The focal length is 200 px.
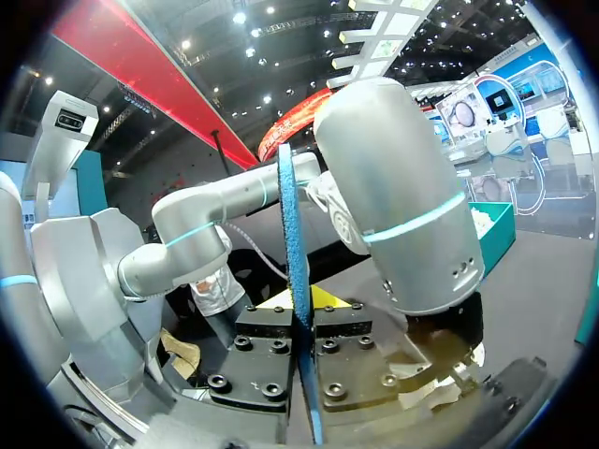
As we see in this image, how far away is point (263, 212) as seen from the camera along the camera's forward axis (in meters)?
2.621

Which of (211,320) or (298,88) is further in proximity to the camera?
(298,88)

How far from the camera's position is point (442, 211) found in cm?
10.3

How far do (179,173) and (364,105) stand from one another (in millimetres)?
7064

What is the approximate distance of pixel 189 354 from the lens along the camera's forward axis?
1.246 metres

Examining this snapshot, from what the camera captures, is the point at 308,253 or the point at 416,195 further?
the point at 308,253

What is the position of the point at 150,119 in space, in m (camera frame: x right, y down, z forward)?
(-4.613, -2.901, 4.108)

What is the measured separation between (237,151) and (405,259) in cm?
732.3

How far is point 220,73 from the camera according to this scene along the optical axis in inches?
163.82

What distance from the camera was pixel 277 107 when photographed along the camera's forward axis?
6.366 metres

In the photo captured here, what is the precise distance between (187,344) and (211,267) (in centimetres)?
170.3

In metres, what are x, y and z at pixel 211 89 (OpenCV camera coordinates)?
(-2.751, -3.757, 4.564)

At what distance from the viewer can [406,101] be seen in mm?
112

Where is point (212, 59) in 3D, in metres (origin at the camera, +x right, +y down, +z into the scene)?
(-2.391, -4.123, 3.609)

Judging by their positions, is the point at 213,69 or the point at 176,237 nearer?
the point at 176,237

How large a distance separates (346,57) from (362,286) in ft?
22.899

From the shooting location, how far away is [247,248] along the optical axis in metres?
2.555

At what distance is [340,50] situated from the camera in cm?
454.1

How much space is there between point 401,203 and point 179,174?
709.1 cm

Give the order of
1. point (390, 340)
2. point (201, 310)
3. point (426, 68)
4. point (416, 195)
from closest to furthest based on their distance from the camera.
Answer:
point (416, 195), point (390, 340), point (201, 310), point (426, 68)

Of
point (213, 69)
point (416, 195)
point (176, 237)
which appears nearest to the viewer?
point (416, 195)

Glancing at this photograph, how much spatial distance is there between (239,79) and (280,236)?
16.342 ft

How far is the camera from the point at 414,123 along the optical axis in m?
0.109
